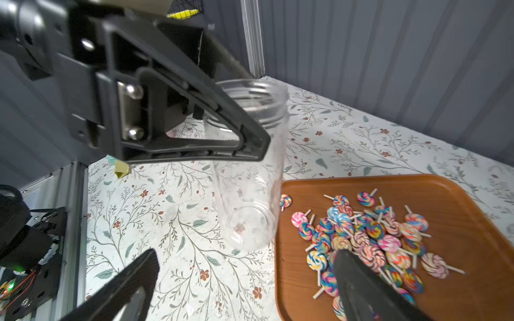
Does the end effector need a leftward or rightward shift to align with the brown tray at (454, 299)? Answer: right
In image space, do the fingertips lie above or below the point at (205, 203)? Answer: below
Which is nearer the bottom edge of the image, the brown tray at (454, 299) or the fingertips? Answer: the brown tray at (454, 299)
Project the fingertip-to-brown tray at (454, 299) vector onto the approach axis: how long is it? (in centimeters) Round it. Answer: 6
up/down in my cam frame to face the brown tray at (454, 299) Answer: down
